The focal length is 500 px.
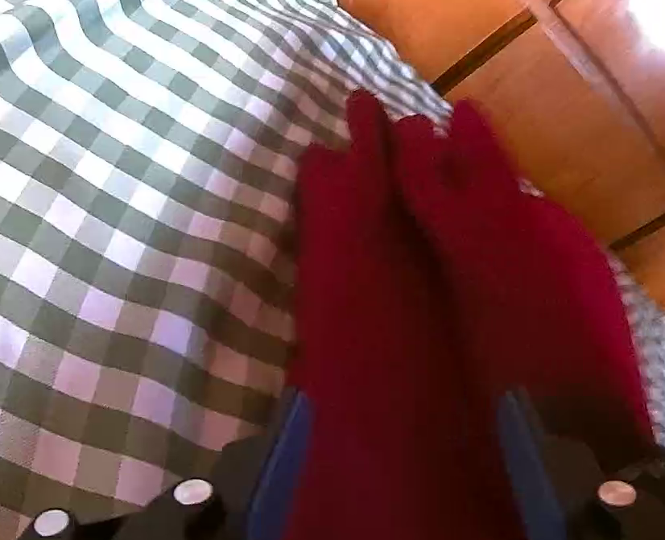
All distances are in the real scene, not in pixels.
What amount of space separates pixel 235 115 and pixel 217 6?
9.1cm

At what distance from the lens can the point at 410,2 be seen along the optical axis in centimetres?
43.2

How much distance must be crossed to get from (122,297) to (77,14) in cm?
14.9

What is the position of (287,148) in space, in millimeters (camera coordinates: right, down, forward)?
(-25, -65, 261)

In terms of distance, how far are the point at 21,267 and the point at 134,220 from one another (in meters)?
0.052

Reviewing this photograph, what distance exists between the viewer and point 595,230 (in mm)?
638

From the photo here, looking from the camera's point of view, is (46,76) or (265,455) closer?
(265,455)

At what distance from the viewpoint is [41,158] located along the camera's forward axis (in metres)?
0.168

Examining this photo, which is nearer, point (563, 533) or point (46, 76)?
point (563, 533)

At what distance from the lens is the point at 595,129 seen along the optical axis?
513 millimetres

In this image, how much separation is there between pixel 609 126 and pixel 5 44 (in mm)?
587

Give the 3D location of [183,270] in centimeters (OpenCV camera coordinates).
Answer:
(-5.9, 0.0, 19.0)

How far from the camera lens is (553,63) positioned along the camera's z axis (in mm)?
459

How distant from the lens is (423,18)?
444mm

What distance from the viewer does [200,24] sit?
0.259 m

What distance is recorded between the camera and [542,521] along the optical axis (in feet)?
0.245

